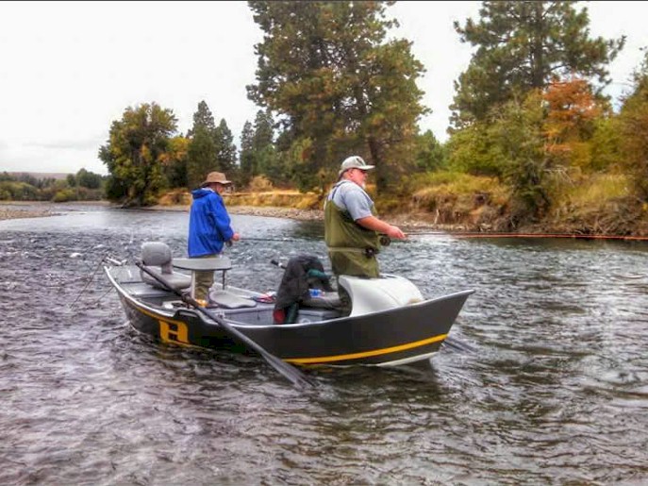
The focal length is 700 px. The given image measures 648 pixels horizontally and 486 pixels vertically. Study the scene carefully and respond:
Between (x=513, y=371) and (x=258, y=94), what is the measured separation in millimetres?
42572

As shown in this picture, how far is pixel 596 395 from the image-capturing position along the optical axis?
7341 millimetres

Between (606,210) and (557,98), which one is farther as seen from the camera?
(557,98)

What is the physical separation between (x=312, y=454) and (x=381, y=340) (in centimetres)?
224

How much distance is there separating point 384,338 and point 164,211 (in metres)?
50.2

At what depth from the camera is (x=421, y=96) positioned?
4538 centimetres

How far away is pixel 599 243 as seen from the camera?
2610 centimetres

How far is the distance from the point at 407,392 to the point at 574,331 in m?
4.27

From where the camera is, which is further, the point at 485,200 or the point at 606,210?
the point at 485,200

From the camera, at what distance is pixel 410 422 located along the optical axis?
6.43 meters

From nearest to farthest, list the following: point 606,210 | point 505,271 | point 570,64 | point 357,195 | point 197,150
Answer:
point 357,195 → point 505,271 → point 606,210 → point 570,64 → point 197,150

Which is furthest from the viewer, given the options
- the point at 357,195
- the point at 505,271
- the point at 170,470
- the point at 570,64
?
the point at 570,64

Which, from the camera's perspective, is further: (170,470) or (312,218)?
(312,218)

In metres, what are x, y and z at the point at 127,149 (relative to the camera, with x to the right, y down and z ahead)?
(-19.27, -9.18, 67.67)

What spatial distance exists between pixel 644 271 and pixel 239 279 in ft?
31.9

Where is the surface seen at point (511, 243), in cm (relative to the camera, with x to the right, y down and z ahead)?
(676, 0, 2569)

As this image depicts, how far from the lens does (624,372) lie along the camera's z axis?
8.22m

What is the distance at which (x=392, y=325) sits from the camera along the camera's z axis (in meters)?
7.54

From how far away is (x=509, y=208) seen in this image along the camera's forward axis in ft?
107

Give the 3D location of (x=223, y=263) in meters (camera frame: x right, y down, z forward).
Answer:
(-1.41, 0.29, 9.68)

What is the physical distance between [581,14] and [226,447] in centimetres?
4257

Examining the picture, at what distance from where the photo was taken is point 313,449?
570 centimetres

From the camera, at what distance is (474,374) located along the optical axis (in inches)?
320
